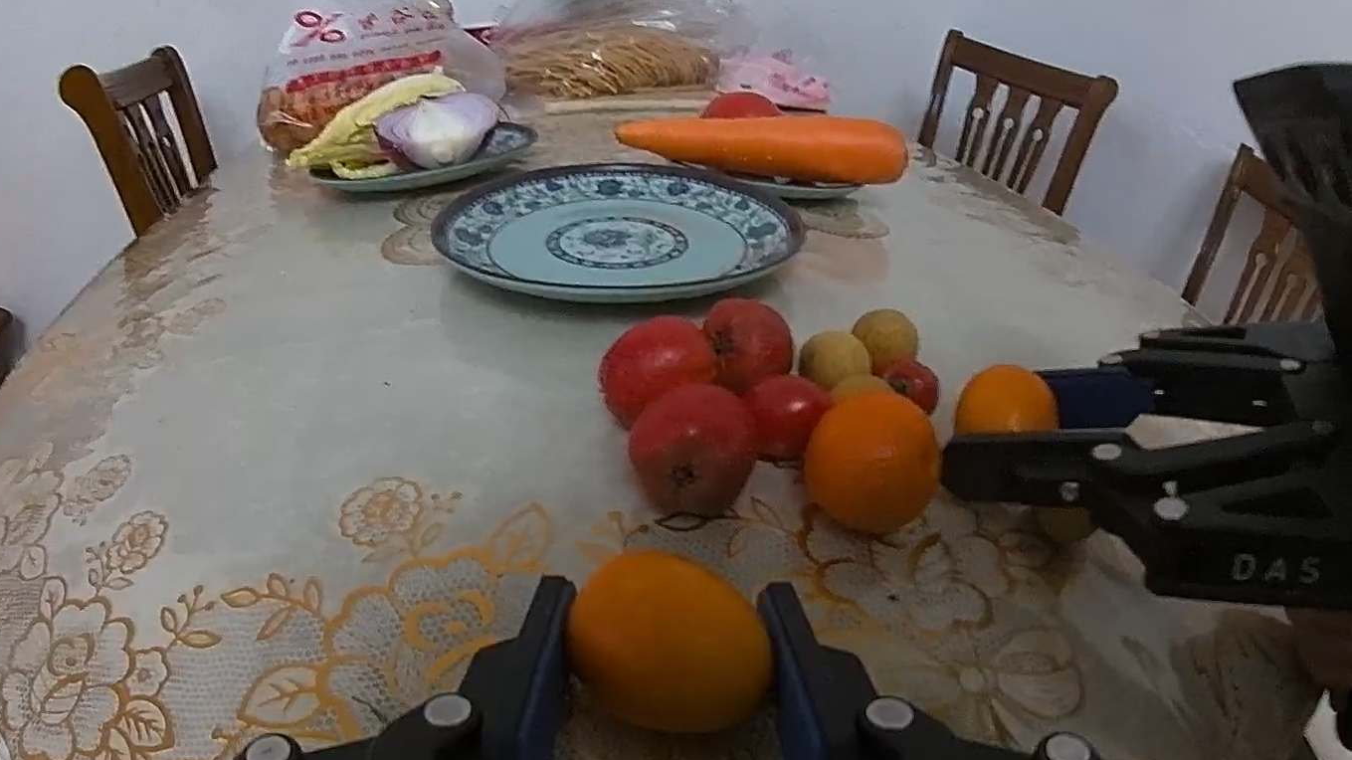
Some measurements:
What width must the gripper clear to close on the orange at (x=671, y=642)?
0.034 meters

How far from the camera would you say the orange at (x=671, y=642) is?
0.092 meters

